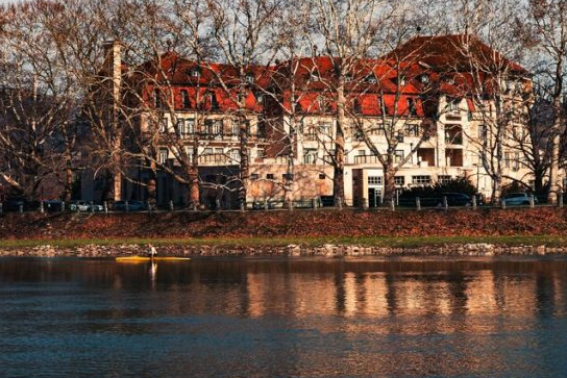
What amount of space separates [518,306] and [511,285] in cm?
902

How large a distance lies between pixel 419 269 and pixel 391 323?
25525 millimetres

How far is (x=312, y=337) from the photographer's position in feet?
145

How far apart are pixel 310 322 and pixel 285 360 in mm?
9477

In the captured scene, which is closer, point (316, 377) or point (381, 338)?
point (316, 377)

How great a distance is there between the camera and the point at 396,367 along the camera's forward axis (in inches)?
1478

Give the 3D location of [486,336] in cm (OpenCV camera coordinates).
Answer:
(725, 529, 4371)

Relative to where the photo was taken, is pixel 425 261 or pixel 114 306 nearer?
pixel 114 306

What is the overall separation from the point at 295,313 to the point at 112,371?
1449 cm

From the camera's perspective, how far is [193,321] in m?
49.9

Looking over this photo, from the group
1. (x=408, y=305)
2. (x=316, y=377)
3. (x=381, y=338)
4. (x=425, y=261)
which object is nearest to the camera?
(x=316, y=377)

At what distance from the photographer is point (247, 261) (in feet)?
263

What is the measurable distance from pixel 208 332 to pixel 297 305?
856 cm

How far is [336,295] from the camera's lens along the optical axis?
58347 millimetres

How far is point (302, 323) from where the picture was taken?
1898 inches

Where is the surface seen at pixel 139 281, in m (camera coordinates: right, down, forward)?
(-8.05, 5.17, 68.51)

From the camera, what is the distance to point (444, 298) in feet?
184

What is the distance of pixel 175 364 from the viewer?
128ft

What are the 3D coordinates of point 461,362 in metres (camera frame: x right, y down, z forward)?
(5.53, 5.41, 38.09)

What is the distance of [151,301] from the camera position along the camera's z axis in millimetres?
57747

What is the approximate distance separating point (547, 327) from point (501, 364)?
886 cm

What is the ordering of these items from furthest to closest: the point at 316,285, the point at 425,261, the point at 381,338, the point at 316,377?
the point at 425,261 → the point at 316,285 → the point at 381,338 → the point at 316,377

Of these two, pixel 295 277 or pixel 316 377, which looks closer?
pixel 316 377
